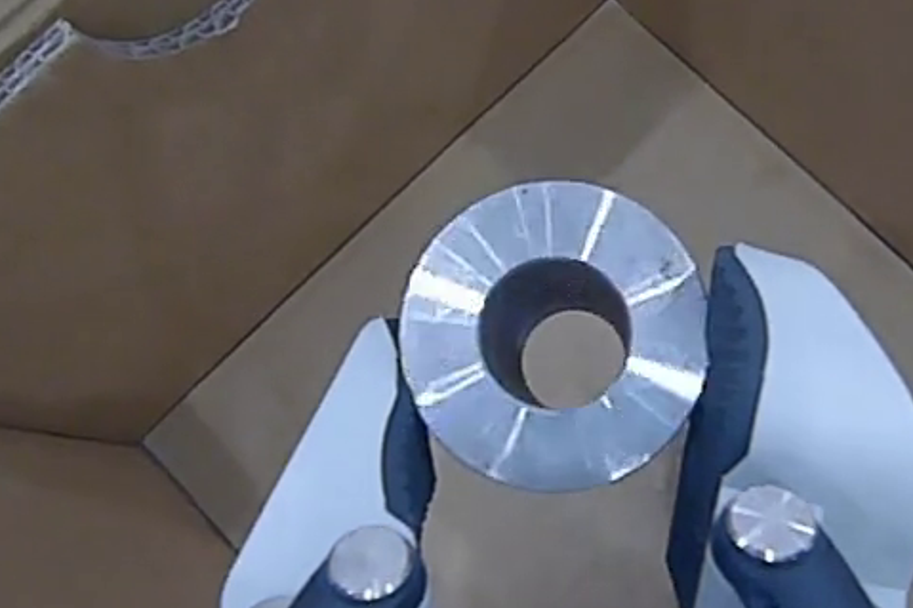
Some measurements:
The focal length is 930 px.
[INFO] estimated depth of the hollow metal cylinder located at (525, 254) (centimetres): 12
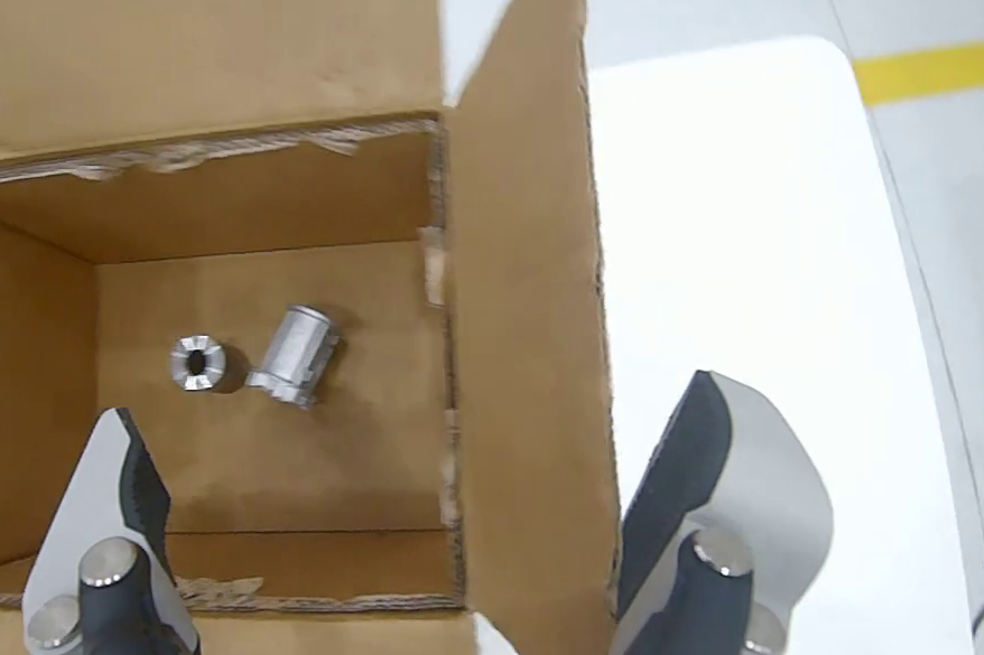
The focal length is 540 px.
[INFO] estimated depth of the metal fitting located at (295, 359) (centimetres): 36
